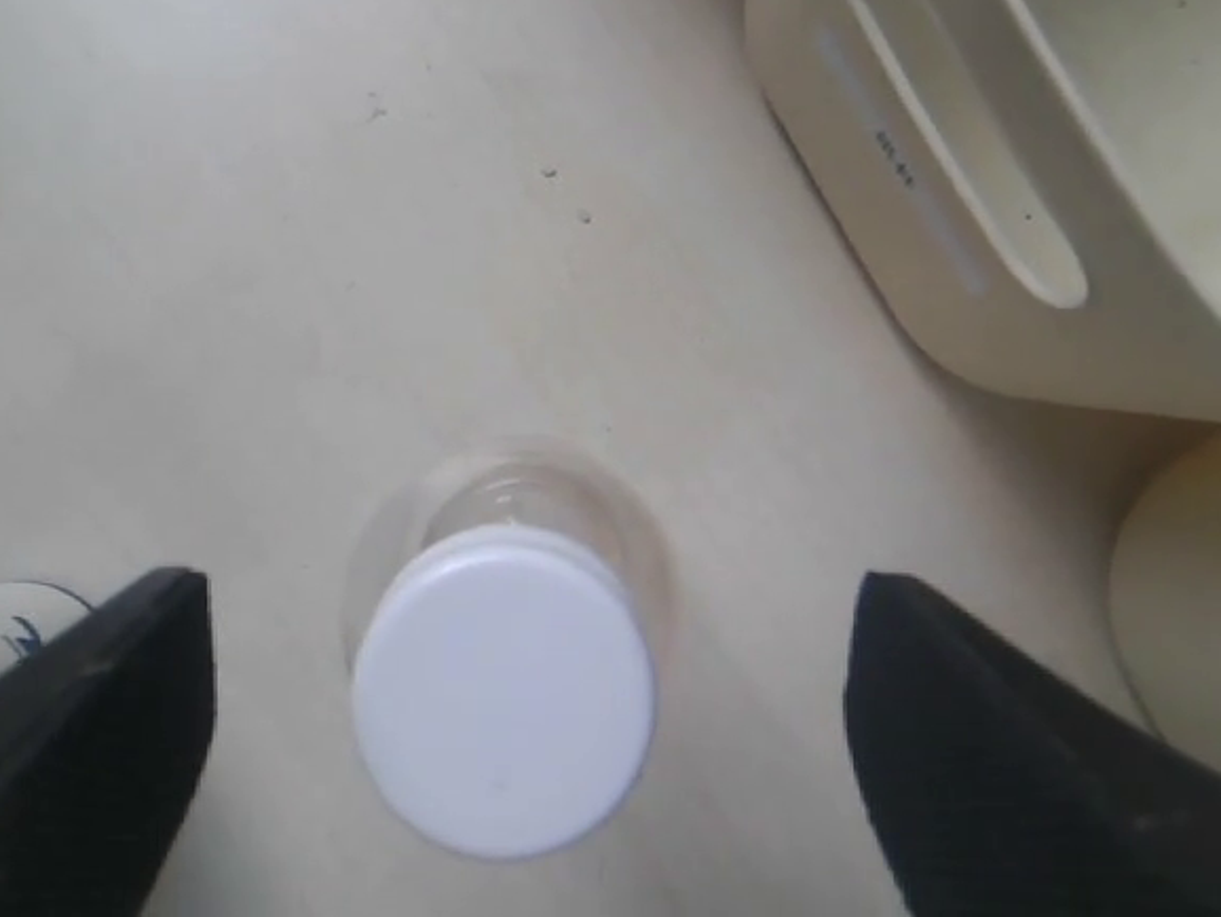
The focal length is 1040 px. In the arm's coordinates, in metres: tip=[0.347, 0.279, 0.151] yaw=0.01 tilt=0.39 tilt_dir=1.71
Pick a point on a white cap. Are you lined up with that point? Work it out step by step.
White cap: at (501, 689)
Where the gripper would land: (540, 624)
Gap right in the image ~ -0.005 m
Gap up in the image ~ -0.008 m
Image right, in the arm's axes = (cos(yaw), sin(yaw)) = (cos(0.01), sin(0.01)) = (1.000, 0.010)
Image up, in the arm's axes = (-sin(yaw), cos(yaw)) = (-0.010, 1.000)
Move = gap right * image right + gap up * image up = -0.005 * (1.000, 0.010) + (-0.008) * (-0.010, 1.000) = (-0.005, -0.008) m
Goal = tip + move = (0.347, 0.279) + (-0.005, -0.008) = (0.342, 0.271) m
Distance to move = sqrt((-0.005)**2 + (-0.008)**2) = 0.009 m
Lined up (within 0.02 m)? 0.009 < 0.02, so yes
